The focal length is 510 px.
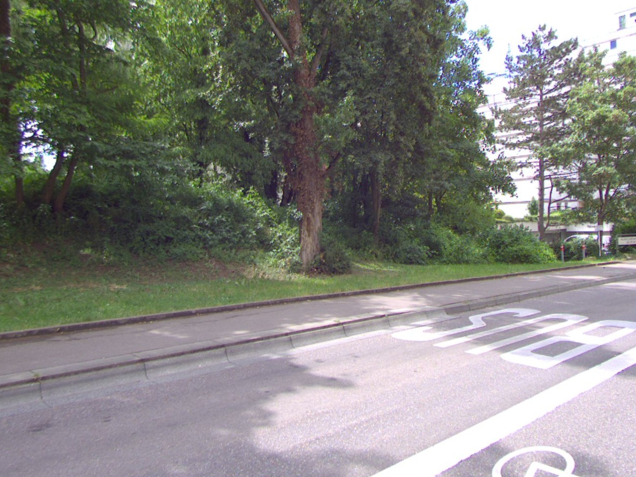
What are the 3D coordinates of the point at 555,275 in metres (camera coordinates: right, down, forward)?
(6.54, 0.97, 14.59)

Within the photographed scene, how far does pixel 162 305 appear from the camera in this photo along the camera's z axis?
7.76m

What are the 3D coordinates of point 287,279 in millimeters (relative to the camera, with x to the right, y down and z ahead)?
(-708, 876, 11436)

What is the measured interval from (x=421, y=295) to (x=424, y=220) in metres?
15.1

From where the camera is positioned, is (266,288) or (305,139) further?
(305,139)

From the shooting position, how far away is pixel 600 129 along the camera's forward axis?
24852 mm

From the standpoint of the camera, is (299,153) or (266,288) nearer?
(266,288)

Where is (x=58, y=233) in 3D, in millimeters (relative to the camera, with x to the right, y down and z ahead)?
(-6623, -117, 12526)

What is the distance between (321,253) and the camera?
13620mm

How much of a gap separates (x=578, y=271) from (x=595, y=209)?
12770mm

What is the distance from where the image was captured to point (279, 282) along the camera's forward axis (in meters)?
10.8

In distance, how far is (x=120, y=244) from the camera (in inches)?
501

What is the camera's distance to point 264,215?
55.1ft

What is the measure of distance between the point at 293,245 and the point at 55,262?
22.2 ft

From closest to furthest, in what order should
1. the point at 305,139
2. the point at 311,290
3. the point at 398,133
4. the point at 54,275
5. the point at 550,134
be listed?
the point at 311,290 → the point at 54,275 → the point at 305,139 → the point at 398,133 → the point at 550,134

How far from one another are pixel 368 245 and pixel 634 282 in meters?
8.17

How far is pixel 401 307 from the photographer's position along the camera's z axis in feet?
27.9

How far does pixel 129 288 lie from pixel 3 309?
2808 millimetres

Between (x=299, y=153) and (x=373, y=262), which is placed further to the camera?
(x=373, y=262)

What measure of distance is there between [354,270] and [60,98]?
26.8 feet

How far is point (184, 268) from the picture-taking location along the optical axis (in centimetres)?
1244

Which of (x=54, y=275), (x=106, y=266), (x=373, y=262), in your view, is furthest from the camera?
(x=373, y=262)

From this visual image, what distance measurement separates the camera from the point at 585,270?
53.5 feet
